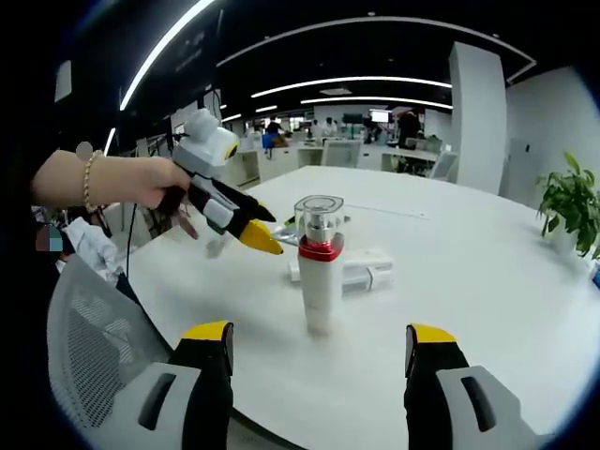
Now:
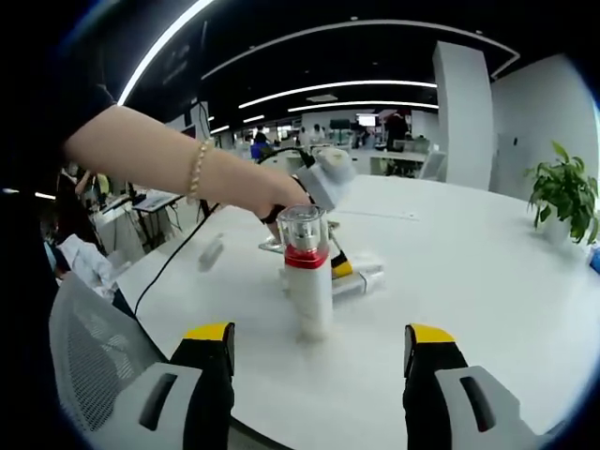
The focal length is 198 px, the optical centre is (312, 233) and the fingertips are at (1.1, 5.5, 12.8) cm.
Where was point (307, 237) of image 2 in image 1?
[322, 229]
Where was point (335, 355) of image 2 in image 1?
[340, 351]
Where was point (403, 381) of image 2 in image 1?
[405, 380]
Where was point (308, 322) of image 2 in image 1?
[316, 315]
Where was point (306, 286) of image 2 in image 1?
[317, 279]
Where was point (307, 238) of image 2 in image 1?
[322, 230]
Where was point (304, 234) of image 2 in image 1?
[320, 226]
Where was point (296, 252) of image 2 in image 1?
[311, 244]
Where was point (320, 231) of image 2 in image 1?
[335, 223]
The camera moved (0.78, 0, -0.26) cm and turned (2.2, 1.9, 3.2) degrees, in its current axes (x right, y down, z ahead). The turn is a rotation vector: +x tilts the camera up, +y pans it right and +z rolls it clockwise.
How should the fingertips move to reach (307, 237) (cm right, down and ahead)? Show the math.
In image 1: (322, 229)
Lens distortion: small
With the camera's turn undone = (322, 229) rotated by (-2.2, -1.9, -3.2) degrees = (315, 236)
Disparity in x = 315 - 307 = 8 px, too small to triangulate
Depth ≈ 17.2 cm
Right of the camera = (x - centre x) * depth / focal length = (307 - 312) * 17.2 / 198 = -0.4 cm
Down from the camera = (y - centre y) * depth / focal length = (237 - 233) * 17.2 / 198 = 0.3 cm
Offset = (right, down, depth) - fingertips = (-0.4, 0.3, 17.2) - (1.1, 5.5, 12.8) = (-1.5, -5.2, 4.4) cm
Would the fingertips close on that exact spot? no
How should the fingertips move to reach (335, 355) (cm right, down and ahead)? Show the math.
In image 1: (340, 351)
Lens distortion: too large to triangulate
Depth ≈ 20.8 cm
Right of the camera ≈ 2.8 cm
Down from the camera ≈ 14.9 cm
Offset = (right, down, depth) - fingertips = (2.8, 14.9, 20.8) - (1.1, 5.5, 12.8) = (1.7, 9.4, 8.0) cm
Would the fingertips close on that exact spot? no
